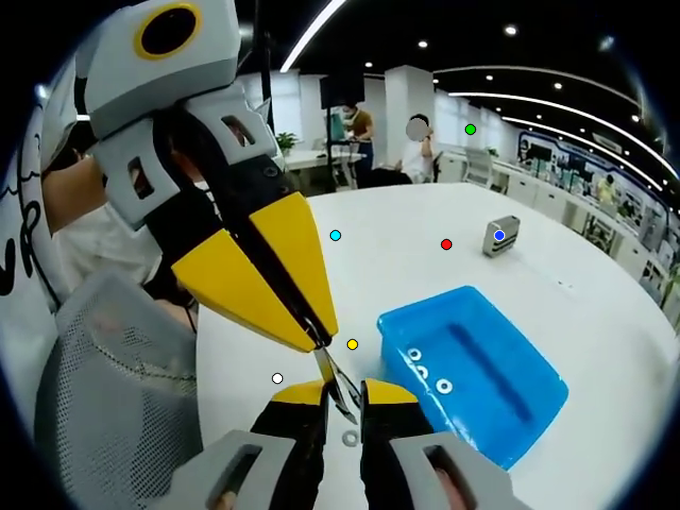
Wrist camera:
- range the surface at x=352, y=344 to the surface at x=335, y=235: 27.5 cm
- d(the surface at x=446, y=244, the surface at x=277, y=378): 38.1 cm
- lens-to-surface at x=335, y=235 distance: 46.1 cm
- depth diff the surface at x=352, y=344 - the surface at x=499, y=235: -10.5 cm
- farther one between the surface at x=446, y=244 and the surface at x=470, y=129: The surface at x=470, y=129
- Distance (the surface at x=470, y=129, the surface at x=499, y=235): 554.5 cm
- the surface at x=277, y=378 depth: 19.8 cm
